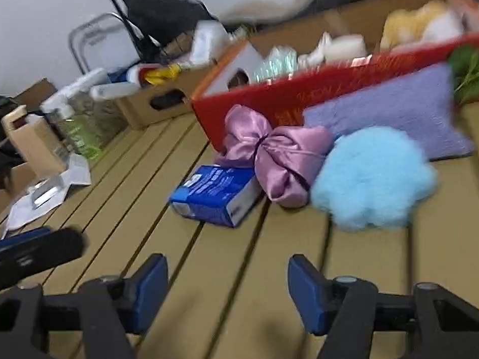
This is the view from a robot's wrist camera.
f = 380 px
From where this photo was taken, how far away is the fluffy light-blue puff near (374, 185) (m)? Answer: 0.241 m.
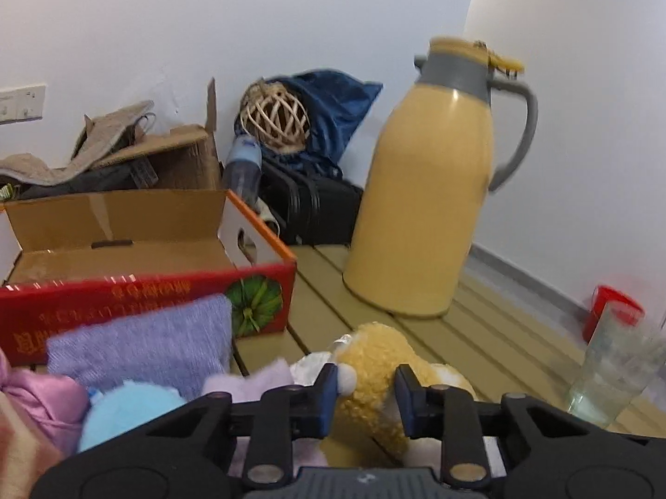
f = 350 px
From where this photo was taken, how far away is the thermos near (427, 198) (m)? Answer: 0.333 m.
